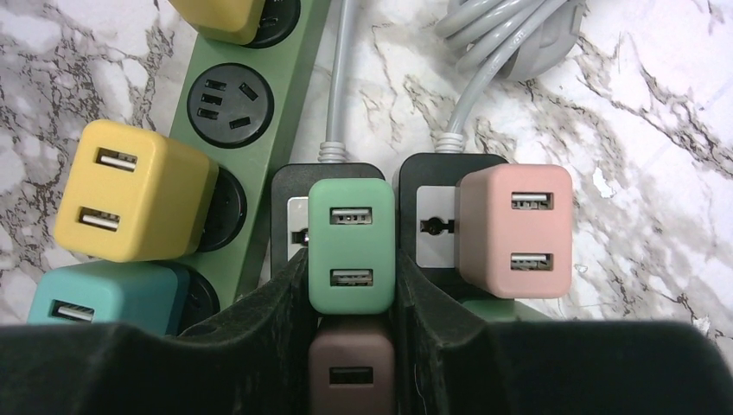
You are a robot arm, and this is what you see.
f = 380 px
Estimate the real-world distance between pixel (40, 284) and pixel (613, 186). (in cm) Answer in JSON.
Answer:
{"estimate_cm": 23.6}
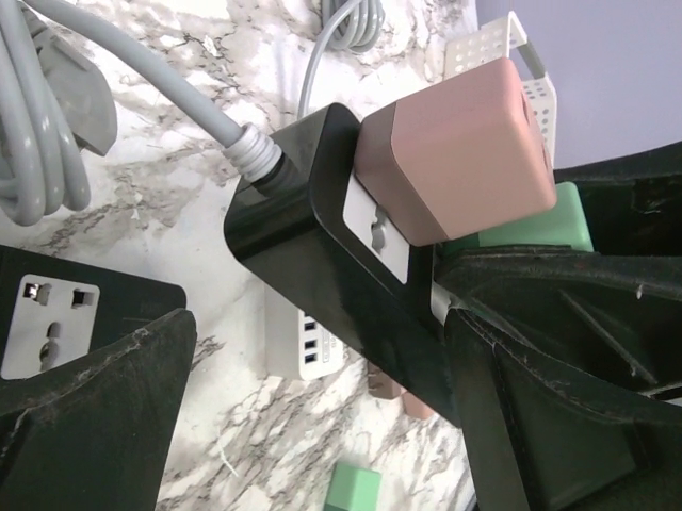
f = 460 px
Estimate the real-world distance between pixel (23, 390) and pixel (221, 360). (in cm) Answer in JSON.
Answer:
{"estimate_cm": 21.4}
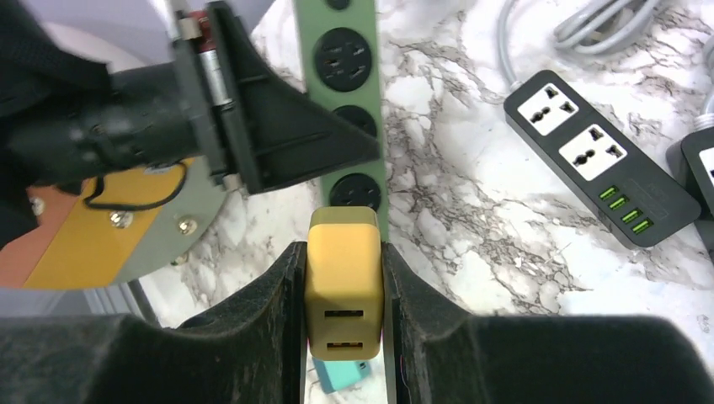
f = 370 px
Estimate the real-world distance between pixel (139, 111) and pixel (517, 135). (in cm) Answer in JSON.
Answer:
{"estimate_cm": 30.1}
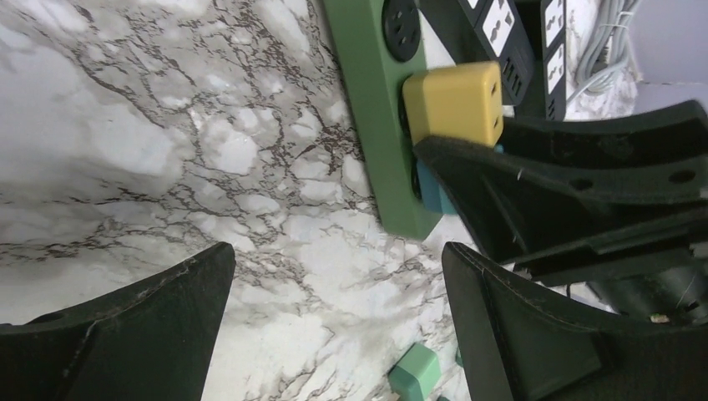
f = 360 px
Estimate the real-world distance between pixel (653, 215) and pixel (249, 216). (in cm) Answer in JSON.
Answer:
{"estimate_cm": 18.5}
